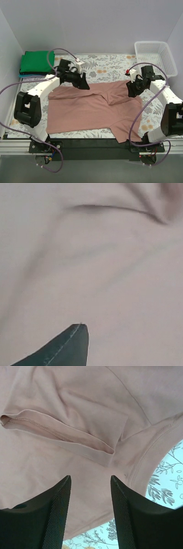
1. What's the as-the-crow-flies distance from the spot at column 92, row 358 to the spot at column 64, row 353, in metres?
0.175
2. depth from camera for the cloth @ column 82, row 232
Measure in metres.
0.282
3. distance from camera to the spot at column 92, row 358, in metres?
0.283
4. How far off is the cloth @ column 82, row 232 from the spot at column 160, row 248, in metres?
0.075
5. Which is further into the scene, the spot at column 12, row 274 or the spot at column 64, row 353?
spot at column 12, row 274
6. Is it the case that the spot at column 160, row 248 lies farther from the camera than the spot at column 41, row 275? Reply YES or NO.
YES
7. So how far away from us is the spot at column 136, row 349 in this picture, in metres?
0.300
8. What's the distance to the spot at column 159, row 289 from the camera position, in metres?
0.312
